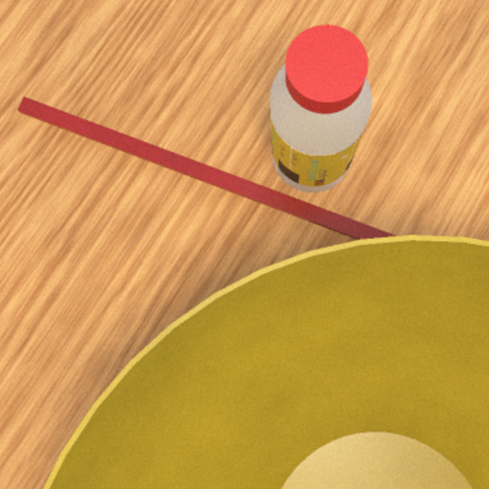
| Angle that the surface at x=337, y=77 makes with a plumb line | 90 deg |
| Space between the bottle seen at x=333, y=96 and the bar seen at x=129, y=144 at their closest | 0.5 cm |
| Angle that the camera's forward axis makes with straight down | 9 deg |
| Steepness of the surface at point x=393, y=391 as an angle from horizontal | 44 deg |
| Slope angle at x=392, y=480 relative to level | 0 deg |
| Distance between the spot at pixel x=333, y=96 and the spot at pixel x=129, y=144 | 15.4 cm |
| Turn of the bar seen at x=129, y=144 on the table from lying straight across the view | 22 deg |
